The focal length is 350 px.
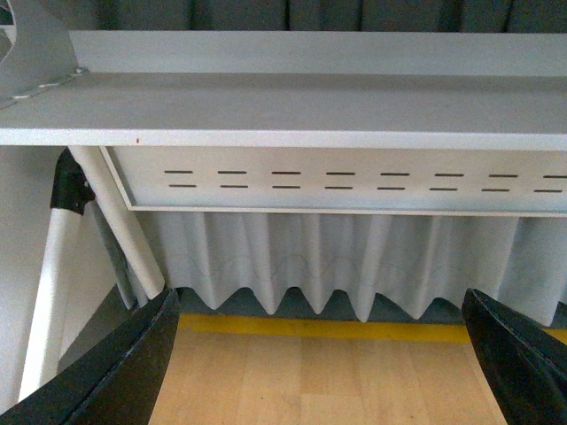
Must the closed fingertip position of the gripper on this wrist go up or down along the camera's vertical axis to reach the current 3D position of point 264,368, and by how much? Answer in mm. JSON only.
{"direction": "down", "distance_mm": 285}

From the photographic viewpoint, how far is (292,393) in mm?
674

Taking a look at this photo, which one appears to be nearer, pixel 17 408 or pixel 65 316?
pixel 17 408

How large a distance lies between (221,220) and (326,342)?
34.3 centimetres

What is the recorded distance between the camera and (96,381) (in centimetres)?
6.6

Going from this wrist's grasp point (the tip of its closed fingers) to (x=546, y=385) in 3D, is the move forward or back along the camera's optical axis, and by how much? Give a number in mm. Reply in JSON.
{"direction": "back", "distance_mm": 31}

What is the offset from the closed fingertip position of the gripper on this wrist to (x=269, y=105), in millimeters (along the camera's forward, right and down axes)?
(318, -25, -154)

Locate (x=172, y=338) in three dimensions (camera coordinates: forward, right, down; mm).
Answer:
(96, -30, 33)

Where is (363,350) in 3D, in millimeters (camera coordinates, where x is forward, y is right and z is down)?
(742, 169, 279)

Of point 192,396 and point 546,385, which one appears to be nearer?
point 546,385

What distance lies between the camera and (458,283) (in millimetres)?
764

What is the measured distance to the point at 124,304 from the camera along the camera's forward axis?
2.579 feet

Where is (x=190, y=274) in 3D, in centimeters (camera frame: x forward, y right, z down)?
(78.9, -20.8, 12.8)

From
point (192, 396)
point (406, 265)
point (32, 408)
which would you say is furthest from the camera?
point (406, 265)

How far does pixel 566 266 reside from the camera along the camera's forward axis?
64.9 centimetres

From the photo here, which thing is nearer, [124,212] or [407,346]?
[124,212]

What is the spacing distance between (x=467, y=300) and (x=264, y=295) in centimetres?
71.9

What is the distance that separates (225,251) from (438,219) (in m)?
0.44

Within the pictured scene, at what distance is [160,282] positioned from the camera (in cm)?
74.8

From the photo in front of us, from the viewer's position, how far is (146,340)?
3.14 inches

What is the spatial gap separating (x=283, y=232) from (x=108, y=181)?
0.34 metres

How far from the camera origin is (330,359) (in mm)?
729

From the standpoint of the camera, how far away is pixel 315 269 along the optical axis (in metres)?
0.74

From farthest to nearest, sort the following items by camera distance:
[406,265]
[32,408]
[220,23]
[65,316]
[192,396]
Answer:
[406,265]
[192,396]
[220,23]
[65,316]
[32,408]

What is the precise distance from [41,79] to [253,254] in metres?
0.46

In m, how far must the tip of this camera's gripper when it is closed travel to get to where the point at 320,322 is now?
0.73

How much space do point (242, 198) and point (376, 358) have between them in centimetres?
43.1
